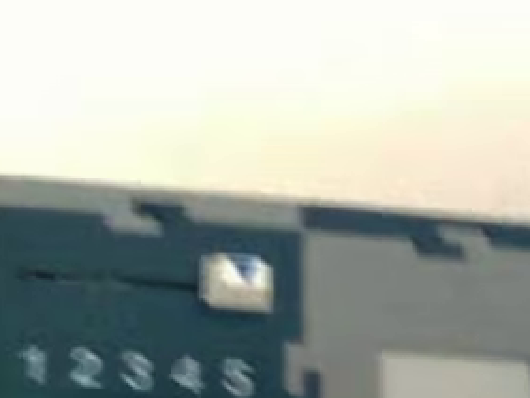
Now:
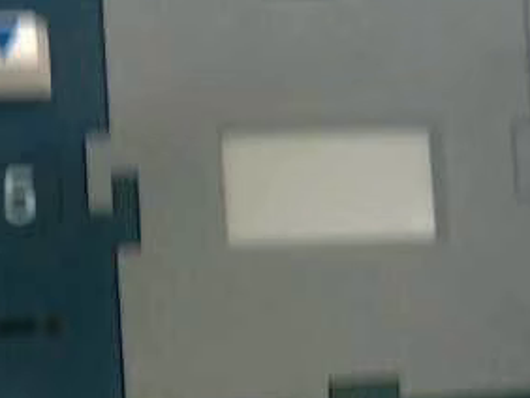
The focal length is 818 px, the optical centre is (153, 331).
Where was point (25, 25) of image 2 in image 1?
[256, 263]
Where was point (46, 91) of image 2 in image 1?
[262, 308]
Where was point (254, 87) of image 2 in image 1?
[405, 320]
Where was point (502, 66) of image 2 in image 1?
out of view
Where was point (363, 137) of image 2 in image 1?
[483, 362]
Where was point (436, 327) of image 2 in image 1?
out of view
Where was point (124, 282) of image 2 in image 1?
out of view
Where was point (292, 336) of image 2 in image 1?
out of view
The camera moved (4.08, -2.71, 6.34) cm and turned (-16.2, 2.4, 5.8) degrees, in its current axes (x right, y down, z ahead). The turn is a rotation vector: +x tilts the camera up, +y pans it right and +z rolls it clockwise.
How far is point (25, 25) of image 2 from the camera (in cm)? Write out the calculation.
Match in image 1: (256, 263)
Lens distortion: small
With the camera's turn undone = (256, 263) rotated by (16.2, -2.4, -5.8) degrees = (207, 10)
Disparity in x = 207 - 25 = 182 px
Pixels from centre = 207 - 153 = 54 px
Depth = (focal length * move right - pixels from centre * move ahead) / disparity = (818 * 4.08 - 54 * 6.34) / 182 = (3337.44 - 342.36) / 182 = 2995.08 / 182 = 16.5 cm
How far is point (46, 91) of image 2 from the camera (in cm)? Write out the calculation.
Match in image 1: (262, 308)
Lens distortion: small
With the camera's turn undone = (262, 308) rotated by (16.2, -2.4, -5.8) degrees = (217, 59)
Disparity in x = 217 - 46 = 171 px
Pixels from centre = 217 - 153 = 64 px
Depth = (focal length * move right - pixels from centre * move ahead) / disparity = (818 * 4.08 - 64 * 6.34) / 171 = (3337.44 - 405.76) / 171 = 2931.68 / 171 = 17.1 cm
